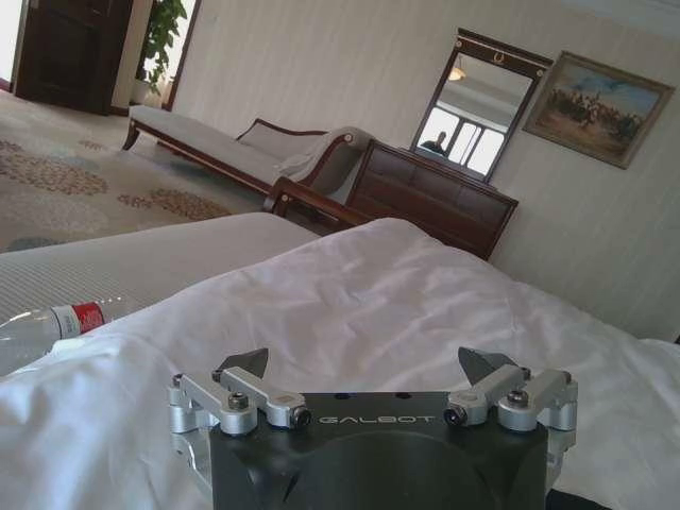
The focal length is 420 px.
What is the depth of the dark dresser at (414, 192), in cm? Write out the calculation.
True size: about 110.4 cm
Edge pixels: (359, 172), (504, 226)
Apparent size = sqrt((504 - 359)^2 + (226 - 172)^2) = 155 px
Distance = focal length * true size / apparent size = 420 * 110.4 / 155 = 299.1 cm
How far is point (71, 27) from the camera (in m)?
3.56
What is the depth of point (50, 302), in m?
0.67
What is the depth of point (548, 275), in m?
3.29
